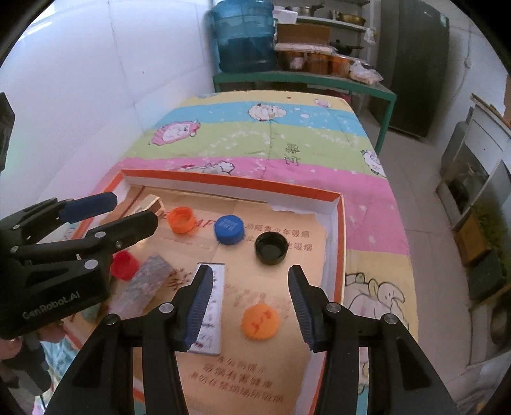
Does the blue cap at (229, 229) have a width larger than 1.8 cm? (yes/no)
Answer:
yes
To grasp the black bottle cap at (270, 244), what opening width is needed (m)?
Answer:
around 0.030 m
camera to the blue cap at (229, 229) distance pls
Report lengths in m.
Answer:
around 0.185 m
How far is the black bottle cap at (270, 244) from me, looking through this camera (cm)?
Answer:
around 18.3 cm
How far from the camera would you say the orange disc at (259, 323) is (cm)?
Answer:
around 13.3 cm
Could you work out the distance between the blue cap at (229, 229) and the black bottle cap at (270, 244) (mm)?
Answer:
around 41 mm
